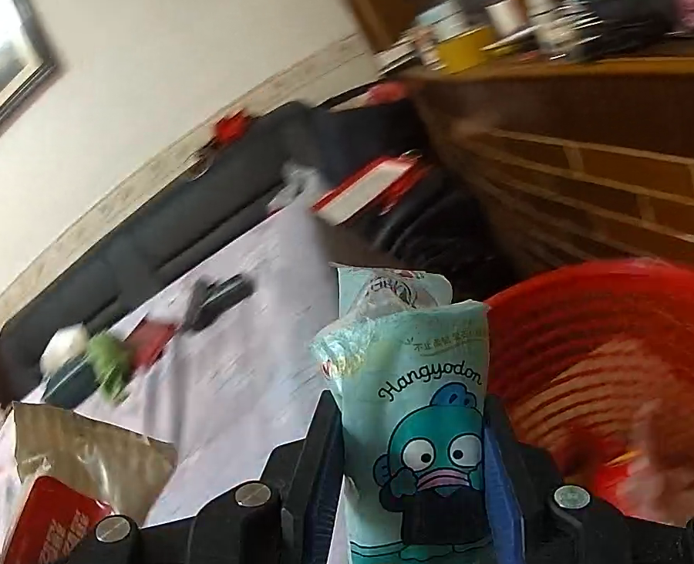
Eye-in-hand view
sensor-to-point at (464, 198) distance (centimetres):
116.9
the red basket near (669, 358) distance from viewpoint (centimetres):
22.7
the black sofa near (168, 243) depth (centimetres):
167.3
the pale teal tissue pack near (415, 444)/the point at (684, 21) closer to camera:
pale teal tissue pack near (415, 444)
